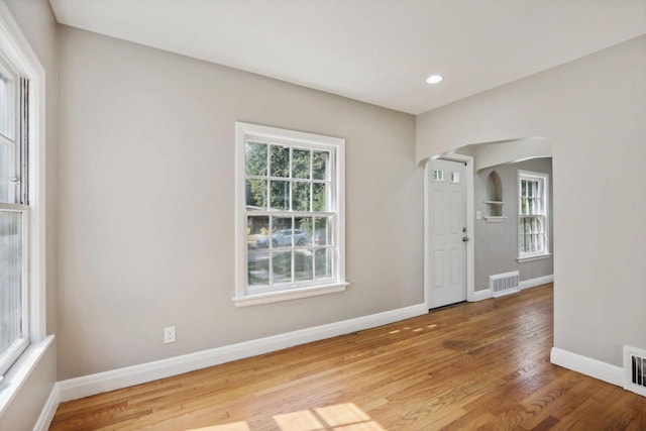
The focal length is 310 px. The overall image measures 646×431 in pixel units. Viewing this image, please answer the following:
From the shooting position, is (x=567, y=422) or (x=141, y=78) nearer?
(x=567, y=422)

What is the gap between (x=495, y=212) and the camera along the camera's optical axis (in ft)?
17.1

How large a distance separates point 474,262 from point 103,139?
4.80 meters

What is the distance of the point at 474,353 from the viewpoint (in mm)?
2930

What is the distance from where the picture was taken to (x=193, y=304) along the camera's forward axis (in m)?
2.61

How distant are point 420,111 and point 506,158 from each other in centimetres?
153

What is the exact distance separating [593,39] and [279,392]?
352cm

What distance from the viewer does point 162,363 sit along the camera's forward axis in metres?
2.47

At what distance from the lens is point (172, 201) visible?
2531 mm

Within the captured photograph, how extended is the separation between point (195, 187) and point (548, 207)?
6.49m

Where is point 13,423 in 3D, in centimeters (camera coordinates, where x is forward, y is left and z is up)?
(140, 139, -94)

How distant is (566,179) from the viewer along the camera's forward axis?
105 inches

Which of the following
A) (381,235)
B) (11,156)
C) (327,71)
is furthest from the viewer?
(381,235)

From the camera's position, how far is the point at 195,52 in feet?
8.36

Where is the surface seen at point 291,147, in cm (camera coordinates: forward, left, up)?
(315, 32, 68)

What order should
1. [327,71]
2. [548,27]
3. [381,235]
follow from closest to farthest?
[548,27] < [327,71] < [381,235]

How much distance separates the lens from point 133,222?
7.86 ft

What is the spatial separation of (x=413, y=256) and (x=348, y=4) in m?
2.98

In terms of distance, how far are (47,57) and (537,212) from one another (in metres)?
7.20

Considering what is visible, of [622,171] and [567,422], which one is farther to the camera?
[622,171]

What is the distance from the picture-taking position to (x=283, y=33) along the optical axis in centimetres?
228

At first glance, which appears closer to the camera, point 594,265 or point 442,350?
point 594,265

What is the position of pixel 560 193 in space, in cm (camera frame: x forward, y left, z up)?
(271, -206, 19)
